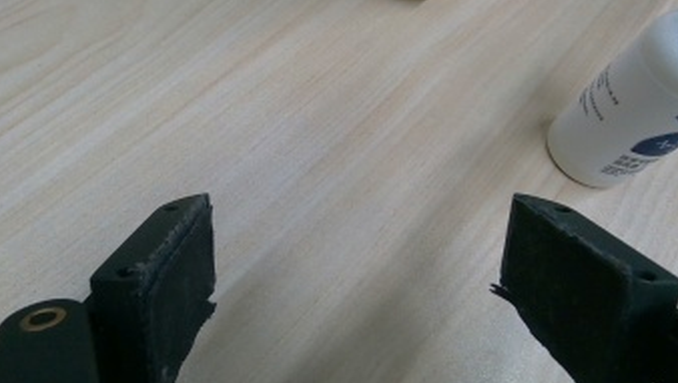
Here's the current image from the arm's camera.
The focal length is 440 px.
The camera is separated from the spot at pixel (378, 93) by 0.155 metres.
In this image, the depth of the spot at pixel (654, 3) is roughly 0.202 metres.
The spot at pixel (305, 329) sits 0.117 metres from the camera.
